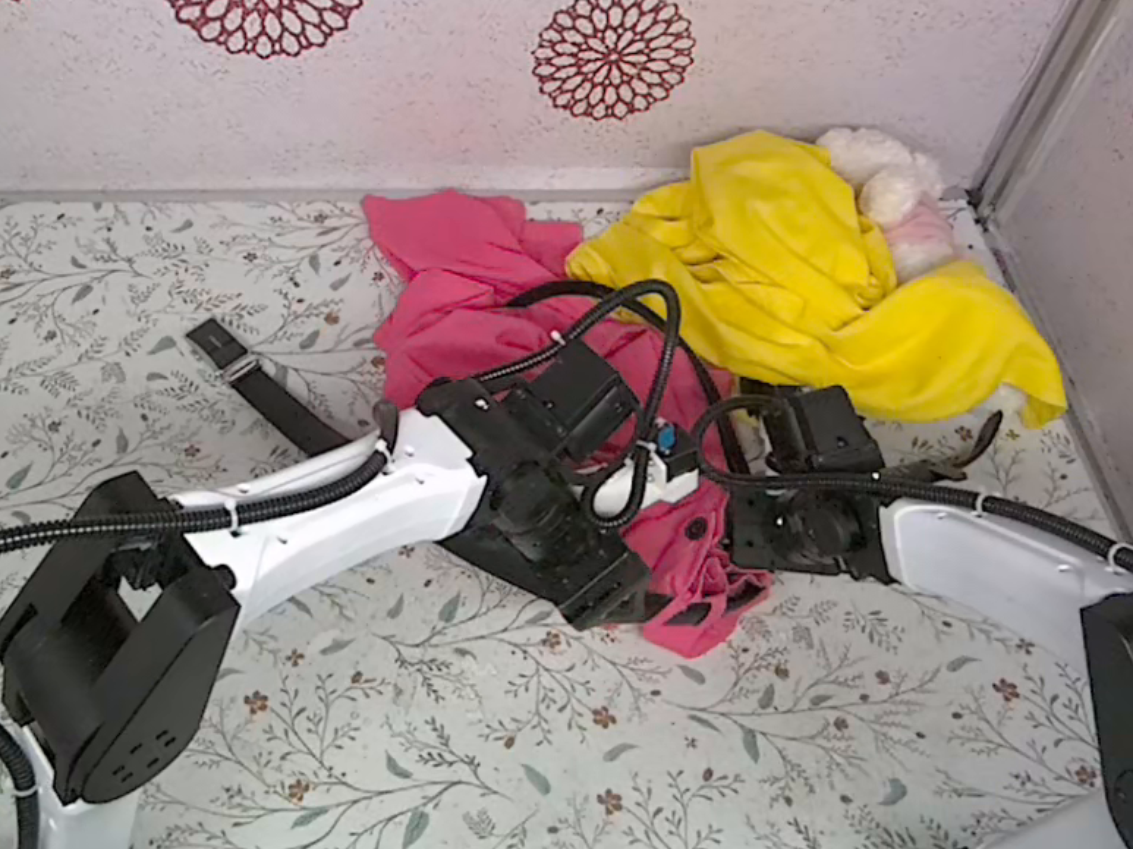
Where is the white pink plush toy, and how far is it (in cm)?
(925, 225), 106.9 cm
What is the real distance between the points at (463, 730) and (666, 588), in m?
0.196
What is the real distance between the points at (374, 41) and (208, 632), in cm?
77.1
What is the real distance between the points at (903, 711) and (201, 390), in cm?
67.8
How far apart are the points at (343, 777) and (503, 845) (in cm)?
13.1
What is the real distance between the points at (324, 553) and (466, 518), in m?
0.109
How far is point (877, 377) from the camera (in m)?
0.977
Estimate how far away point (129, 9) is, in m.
1.087
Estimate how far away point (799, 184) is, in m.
1.054
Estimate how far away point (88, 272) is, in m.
1.168
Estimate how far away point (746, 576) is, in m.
0.864
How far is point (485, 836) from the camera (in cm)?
81.4
